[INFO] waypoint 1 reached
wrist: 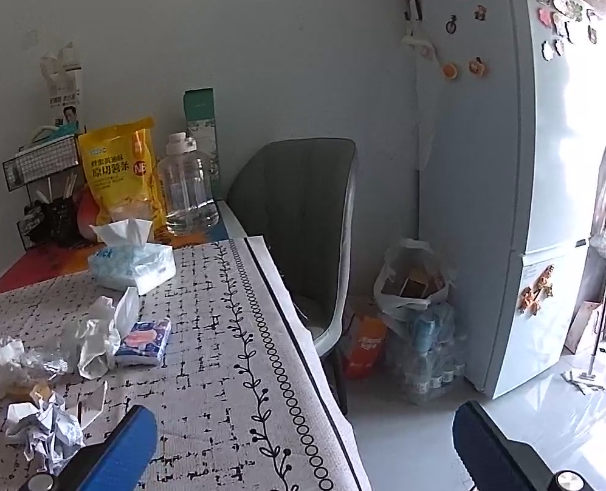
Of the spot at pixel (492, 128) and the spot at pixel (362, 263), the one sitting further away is the spot at pixel (362, 263).
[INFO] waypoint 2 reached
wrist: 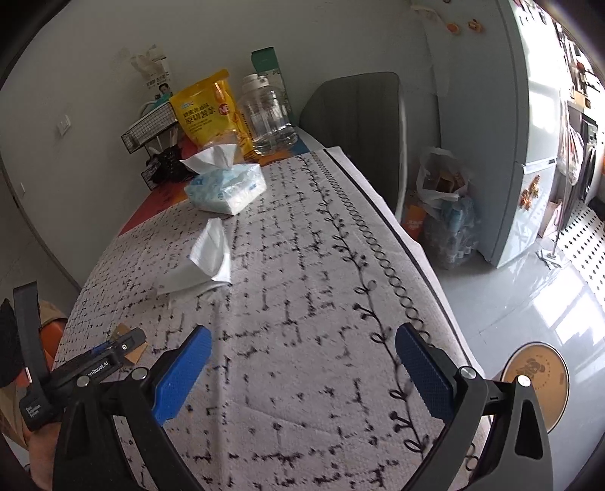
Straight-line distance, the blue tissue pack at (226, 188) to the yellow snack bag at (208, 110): 41.7 cm.
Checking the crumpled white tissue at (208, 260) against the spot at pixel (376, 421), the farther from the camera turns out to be the crumpled white tissue at (208, 260).
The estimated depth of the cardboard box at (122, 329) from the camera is 18.5 cm.
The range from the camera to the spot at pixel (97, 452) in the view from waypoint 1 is 7.3 cm.
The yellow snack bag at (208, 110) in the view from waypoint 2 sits 53.9 cm from the camera.
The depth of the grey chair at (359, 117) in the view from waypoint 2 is 70.3 cm.
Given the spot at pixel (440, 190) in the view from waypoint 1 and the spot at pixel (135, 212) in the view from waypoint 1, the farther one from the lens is the spot at pixel (440, 190) in the view from waypoint 1.
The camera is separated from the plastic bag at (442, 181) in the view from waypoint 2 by 90.7 cm.
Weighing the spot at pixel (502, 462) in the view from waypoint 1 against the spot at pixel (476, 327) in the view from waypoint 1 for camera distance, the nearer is the spot at pixel (502, 462) in the view from waypoint 1.
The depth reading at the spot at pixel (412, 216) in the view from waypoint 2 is 103.0 cm.
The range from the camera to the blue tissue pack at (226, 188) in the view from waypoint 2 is 33.9 cm.
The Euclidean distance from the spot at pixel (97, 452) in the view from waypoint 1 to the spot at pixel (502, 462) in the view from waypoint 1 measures 10.3 cm.
